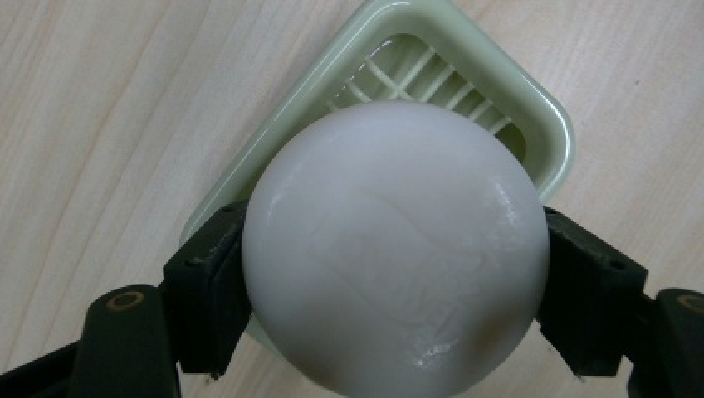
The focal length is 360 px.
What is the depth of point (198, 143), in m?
0.143
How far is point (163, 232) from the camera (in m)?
0.147
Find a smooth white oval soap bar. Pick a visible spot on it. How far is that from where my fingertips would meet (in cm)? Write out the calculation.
Where the fingertips would meet: pixel (382, 223), depth ≈ 11.4 cm
Smooth white oval soap bar: pixel (397, 229), depth ≈ 6.9 cm
Ahead = object depth - fingertip depth = 6.9 - 11.4 = -4.5 cm
Right of the fingertips ≈ -0.1 cm
Down from the fingertips ≈ -0.2 cm
Total distance = √(ahead² + right² + down²) = √((-4.5)² + (-0.1)² + (-0.2)²) = 4.5 cm
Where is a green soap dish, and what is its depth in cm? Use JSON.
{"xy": [409, 52], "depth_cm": 13.3}
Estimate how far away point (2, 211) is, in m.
0.145
